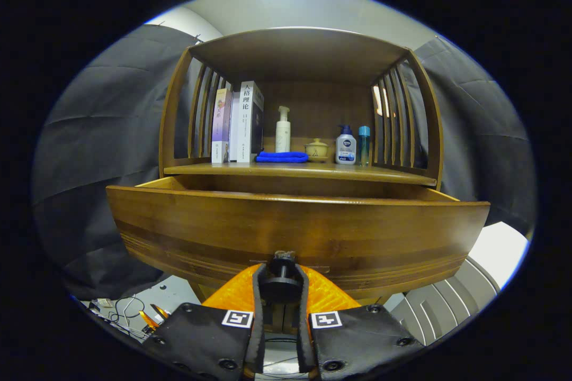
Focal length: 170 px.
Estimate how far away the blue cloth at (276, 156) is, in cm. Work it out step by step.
Actual size: about 13.3 cm
Opposite edges: (256, 156), (307, 157)
Size in pixels = sqrt((307 - 256)^2 + (157 - 156)^2) = 51 px
Distance = focal length * actual size / size in pixels = 170 * 13.3 / 51 = 44.3 cm
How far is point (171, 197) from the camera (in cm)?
14.3
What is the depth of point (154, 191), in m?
0.145
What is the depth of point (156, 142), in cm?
67.6
